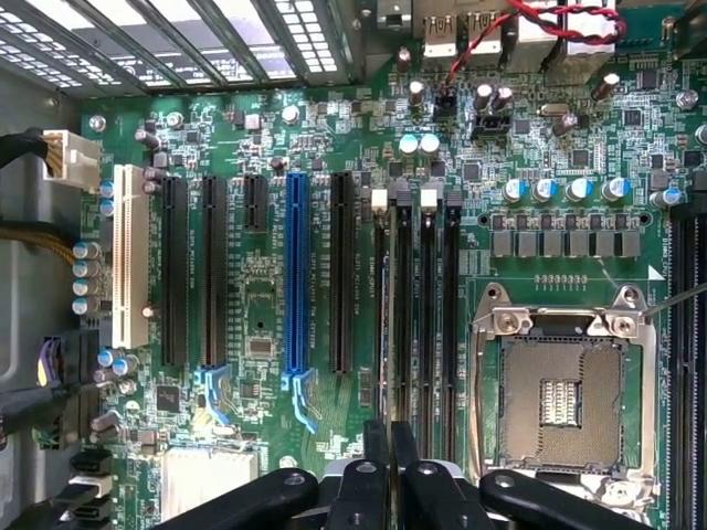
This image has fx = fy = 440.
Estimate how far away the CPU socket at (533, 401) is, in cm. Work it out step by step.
Real span ≈ 7.8 cm
Endpoints: (468, 400), (655, 403)
Span in pixels = √((655 − 468)² + (403 − 400)²) = 187 px
Distance from the camera = focal length × real span / span in pixels = 440 × 7.8 / 187 = 18.4 cm
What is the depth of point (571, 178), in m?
0.188
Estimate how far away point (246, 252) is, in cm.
20.9
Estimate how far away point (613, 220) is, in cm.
18.5
